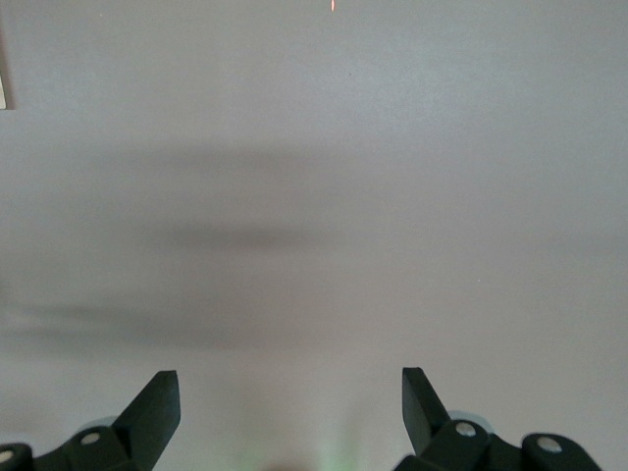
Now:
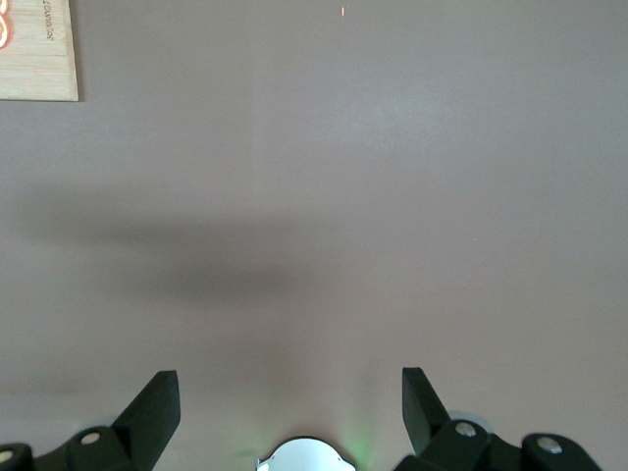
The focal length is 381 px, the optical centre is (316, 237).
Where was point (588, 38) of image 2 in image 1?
out of view
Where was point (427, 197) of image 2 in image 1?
[425, 233]
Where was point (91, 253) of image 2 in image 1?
[37, 284]
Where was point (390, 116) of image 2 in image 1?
[385, 138]
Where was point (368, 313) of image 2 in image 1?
[353, 356]
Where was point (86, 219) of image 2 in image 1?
[28, 247]
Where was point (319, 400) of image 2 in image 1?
[297, 442]
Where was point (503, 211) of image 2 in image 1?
[513, 251]
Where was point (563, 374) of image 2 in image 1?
[565, 423]
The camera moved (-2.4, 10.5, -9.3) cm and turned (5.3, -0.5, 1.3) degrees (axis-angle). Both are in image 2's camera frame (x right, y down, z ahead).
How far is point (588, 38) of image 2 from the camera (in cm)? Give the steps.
Match in image 1: out of view, so can't triangulate
Depth by eye ≈ 56.2 cm
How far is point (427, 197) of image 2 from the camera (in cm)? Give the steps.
Match in image 1: (425, 233)
Lens distortion: small
Corrected for the turn = (425, 233) rotated by (-5.3, 0.5, -1.3) degrees = (429, 266)
Disparity in y = 266 − 197 = 69 px
Pixels from centre = 266 − 237 = 29 px
Depth = (focal length × move down − pixels from centre × move ahead) / disparity = (381 × 10.5 − 29 × (-9.3)) / 69 = (4000.5 − (-269.7)) / 69 = 4270.2 / 69 = 61.9 cm
